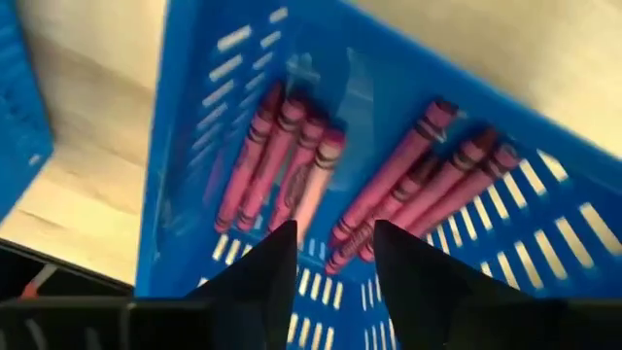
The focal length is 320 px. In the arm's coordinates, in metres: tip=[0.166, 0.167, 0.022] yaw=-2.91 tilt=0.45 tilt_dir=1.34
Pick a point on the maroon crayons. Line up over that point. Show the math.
Maroon crayons: pixel (390, 194)
Where the gripper would land: (349, 172)
Offset right in the picture ≈ 0.018 m
Offset up in the picture ≈ -0.004 m
Picture right, in the arm's axes = (cos(yaw), sin(yaw)) = (cos(-2.91), sin(-2.91)) = (-0.973, -0.230)
Picture up, in the arm's axes = (-sin(yaw), cos(yaw)) = (0.230, -0.973)
Move = offset right * picture right + offset up * picture up = 0.018 * (-0.973, -0.230) + (-0.004) * (0.230, -0.973) = (-0.018, 0.000) m
Goal = tip + move = (0.166, 0.167) + (-0.018, 0.000) = (0.148, 0.167) m
Length of the move = sqrt((-0.018)^2 + 0.000^2) = 0.018 m
Lined up to begin with (within 0.02 m)? 0.018 < 0.02, so yes
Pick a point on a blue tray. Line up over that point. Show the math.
Blue tray: pixel (544, 242)
Where the gripper would land: (349, 172)
Offset right in the picture ≈ 0.060 m
Offset up in the picture ≈ 0.011 m, after correcting for the viewing angle (in raw pixels, the point is below the landing spot)
Picture right, in the arm's axes = (cos(yaw), sin(yaw)) = (cos(-2.91), sin(-2.91)) = (-0.973, -0.230)
Picture up, in the arm's axes = (-sin(yaw), cos(yaw)) = (0.230, -0.973)
Move = offset right * picture right + offset up * picture up = 0.060 * (-0.973, -0.230) + 0.011 * (0.230, -0.973) = (-0.056, -0.025) m
Goal = tip + move = (0.166, 0.167) + (-0.056, -0.025) = (0.110, 0.142) m
Length of the move = sqrt((-0.056)^2 + (-0.025)^2) = 0.061 m
Lined up to begin with (within 0.02 m)? 0.061 >= 0.02, so no
